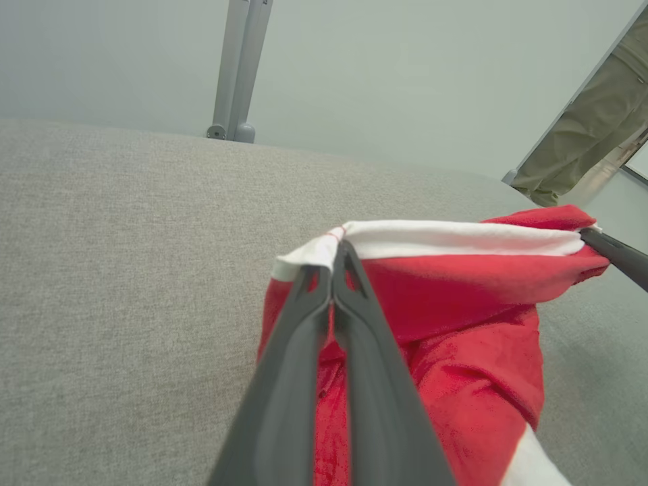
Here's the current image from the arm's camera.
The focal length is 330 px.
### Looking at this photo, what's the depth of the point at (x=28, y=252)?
Maybe 0.188 m.

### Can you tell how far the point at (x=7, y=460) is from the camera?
About 0.127 m from the camera.

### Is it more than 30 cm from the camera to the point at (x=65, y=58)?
Yes.

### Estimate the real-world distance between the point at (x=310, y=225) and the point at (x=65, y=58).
Estimated: 0.508 m.

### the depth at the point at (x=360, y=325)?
Its depth is about 0.072 m.

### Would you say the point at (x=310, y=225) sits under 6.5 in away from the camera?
No.

